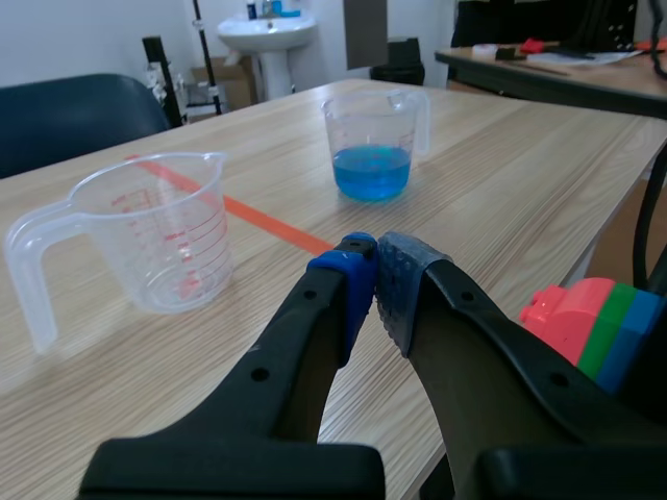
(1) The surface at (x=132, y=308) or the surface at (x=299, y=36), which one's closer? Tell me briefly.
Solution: The surface at (x=132, y=308), I think.
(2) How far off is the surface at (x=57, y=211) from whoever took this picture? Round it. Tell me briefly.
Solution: Roughly 0.24 meters from the viewpoint.
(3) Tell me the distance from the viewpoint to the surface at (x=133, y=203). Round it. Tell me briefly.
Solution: It's about 0.29 meters away.
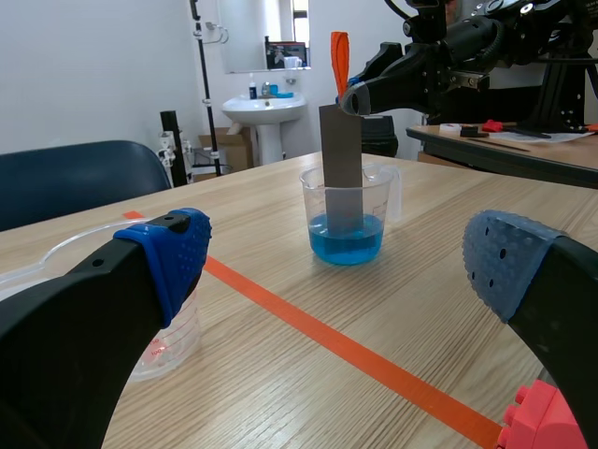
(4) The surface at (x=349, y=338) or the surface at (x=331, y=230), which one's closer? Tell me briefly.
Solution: The surface at (x=349, y=338), I think.
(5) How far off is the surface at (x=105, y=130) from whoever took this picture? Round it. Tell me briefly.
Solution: Roughly 2.01 meters from the viewpoint.
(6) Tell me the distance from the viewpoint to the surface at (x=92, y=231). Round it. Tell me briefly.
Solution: It's about 0.26 meters away.
